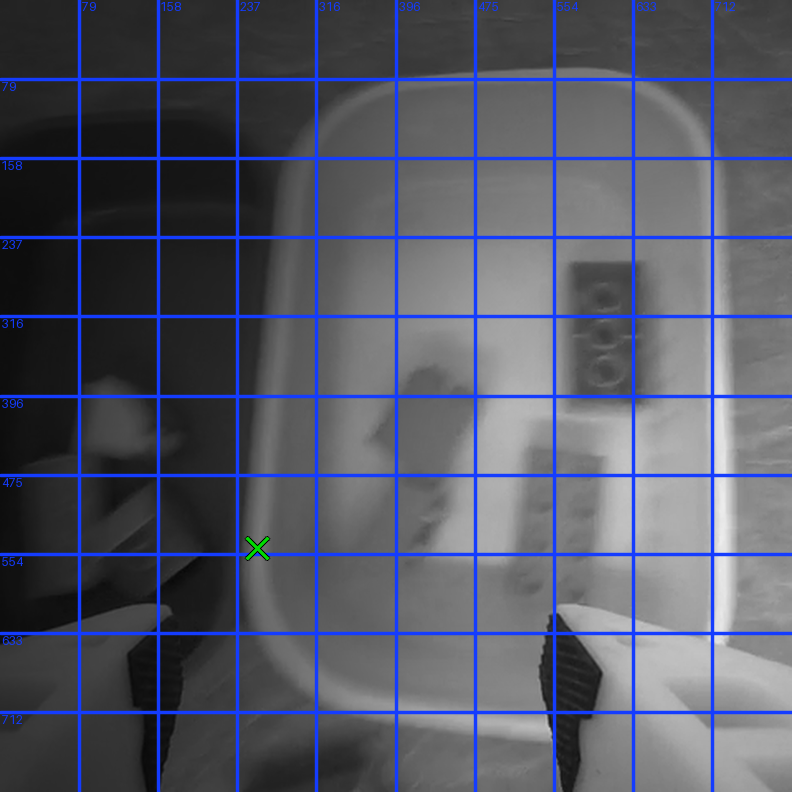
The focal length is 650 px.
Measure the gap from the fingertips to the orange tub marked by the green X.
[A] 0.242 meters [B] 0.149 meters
B
